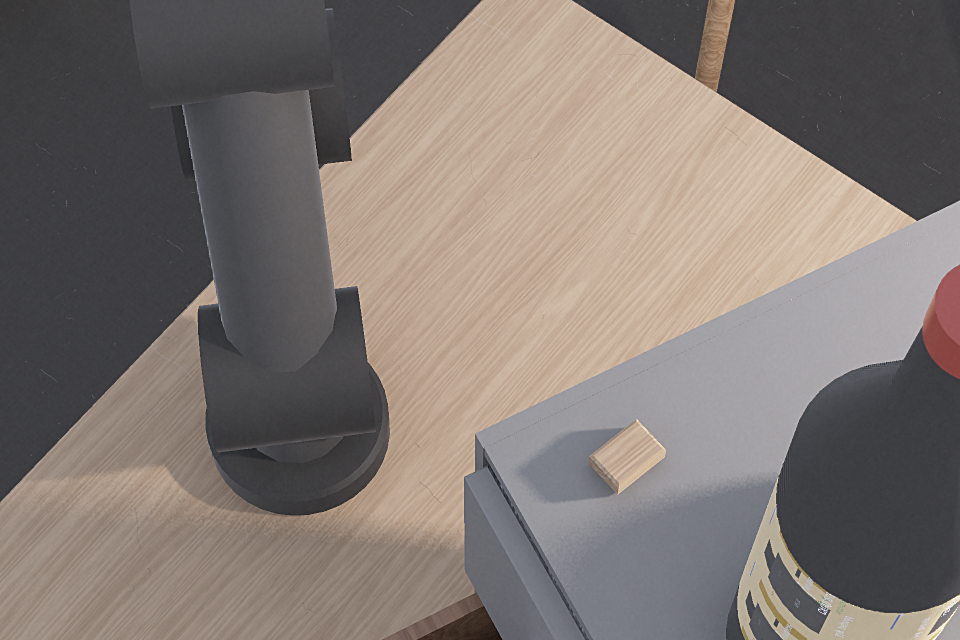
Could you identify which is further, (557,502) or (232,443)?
(232,443)

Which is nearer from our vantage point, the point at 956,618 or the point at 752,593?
the point at 752,593

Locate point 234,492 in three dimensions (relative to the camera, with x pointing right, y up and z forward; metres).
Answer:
(-0.176, -0.124, 1.423)

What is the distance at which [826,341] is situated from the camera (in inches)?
34.41

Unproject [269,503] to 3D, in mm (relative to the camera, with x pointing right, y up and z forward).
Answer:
(-148, -129, 1396)

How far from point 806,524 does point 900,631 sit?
2.63 inches

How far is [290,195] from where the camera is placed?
1211mm

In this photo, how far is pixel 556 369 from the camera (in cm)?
146.7

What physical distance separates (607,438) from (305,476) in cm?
56.9

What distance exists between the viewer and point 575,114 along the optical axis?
61.68 inches

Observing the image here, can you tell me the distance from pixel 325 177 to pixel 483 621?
0.60 m

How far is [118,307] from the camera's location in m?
2.32

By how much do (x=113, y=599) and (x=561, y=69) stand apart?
547 millimetres

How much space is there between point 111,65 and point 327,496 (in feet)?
4.01

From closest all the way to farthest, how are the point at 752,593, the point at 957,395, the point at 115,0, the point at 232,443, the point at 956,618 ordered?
the point at 957,395, the point at 752,593, the point at 956,618, the point at 232,443, the point at 115,0

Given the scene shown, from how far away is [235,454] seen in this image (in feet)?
4.59

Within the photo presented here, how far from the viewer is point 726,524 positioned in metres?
0.84

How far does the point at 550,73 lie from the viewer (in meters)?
1.58

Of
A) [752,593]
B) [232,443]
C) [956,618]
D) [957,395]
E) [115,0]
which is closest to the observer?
[957,395]

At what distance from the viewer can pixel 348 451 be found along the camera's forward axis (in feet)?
4.59

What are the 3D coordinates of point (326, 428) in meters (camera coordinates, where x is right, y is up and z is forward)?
(-0.102, -0.072, 1.321)

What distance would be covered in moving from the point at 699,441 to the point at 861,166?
1620 millimetres

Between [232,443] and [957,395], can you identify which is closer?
[957,395]
